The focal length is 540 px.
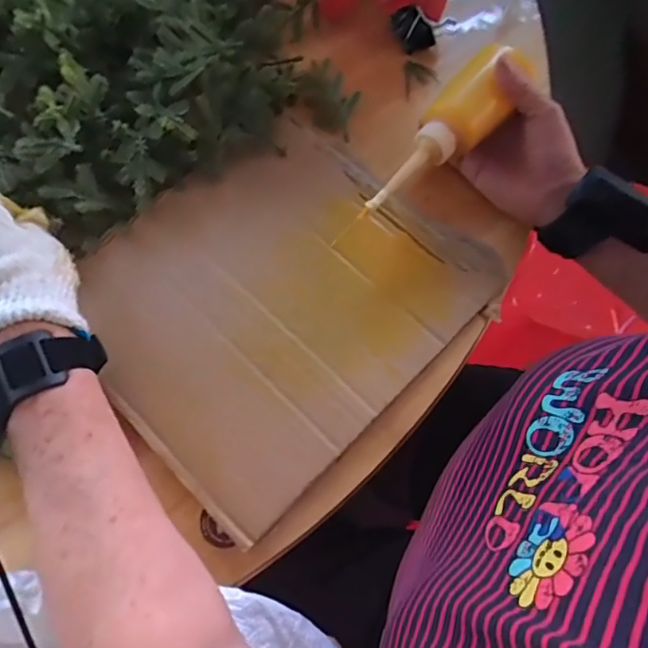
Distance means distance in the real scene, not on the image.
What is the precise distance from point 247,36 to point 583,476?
42.9 centimetres

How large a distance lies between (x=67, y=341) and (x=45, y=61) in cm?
26.2

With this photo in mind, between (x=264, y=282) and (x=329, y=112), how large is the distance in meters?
0.180

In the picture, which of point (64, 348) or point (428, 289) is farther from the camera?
point (428, 289)

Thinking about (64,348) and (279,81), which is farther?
(279,81)

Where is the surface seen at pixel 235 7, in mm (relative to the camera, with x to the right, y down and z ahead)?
(-76, -271, 462)

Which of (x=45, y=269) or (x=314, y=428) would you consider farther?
(x=314, y=428)

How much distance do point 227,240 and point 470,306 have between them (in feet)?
0.653

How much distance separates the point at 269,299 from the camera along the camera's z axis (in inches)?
16.25

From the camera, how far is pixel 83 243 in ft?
1.395

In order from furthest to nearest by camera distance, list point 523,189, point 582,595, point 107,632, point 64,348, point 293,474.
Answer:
point 523,189, point 293,474, point 64,348, point 107,632, point 582,595

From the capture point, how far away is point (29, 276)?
0.314 metres

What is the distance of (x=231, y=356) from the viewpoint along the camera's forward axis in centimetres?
39.8

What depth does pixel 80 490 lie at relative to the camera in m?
0.274

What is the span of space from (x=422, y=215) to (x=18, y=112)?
1.113 ft

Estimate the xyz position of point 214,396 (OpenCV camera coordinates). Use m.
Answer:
(-0.078, 0.052, 0.387)

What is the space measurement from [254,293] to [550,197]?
240mm

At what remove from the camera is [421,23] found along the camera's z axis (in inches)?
20.22

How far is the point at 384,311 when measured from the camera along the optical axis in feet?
1.353

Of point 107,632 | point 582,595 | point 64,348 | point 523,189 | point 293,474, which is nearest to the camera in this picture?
point 582,595

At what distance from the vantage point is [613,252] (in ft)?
1.335

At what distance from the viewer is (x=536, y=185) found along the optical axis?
41.2cm

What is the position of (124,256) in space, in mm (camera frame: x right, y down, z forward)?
(-158, -53, 426)
